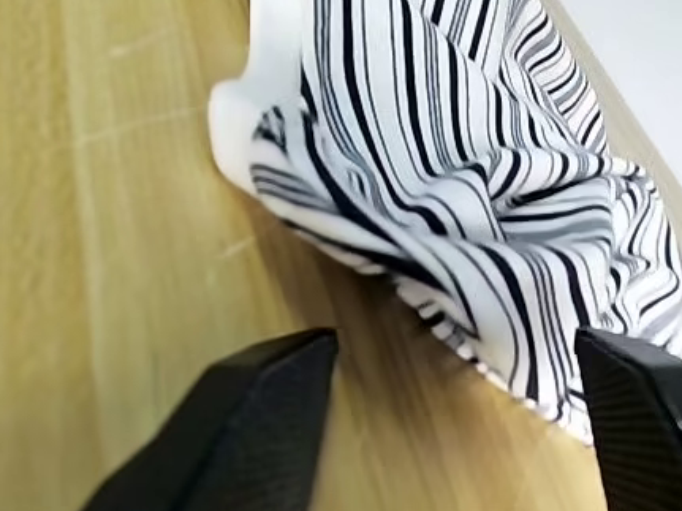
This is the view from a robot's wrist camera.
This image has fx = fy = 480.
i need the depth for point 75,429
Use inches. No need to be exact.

Around 3 inches.

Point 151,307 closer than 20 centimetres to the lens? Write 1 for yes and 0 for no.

1

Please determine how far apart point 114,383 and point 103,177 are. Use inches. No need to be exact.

Around 2 inches.

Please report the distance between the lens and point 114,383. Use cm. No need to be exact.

Around 9 centimetres.

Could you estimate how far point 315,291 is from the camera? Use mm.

Around 117 millimetres.

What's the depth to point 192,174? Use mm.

Around 121 millimetres.

